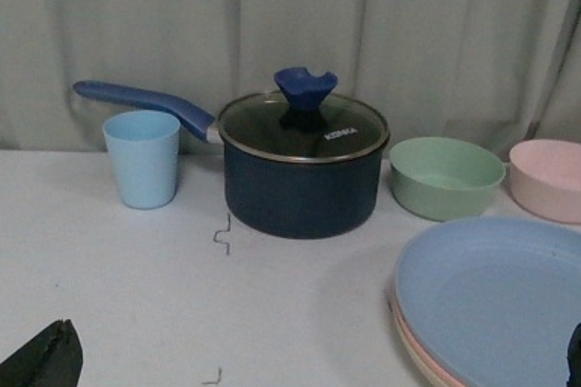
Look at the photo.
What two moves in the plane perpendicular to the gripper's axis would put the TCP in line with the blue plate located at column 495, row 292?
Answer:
It's 187 mm to the right and 243 mm down.
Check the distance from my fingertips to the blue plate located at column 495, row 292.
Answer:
It measures 436 mm.
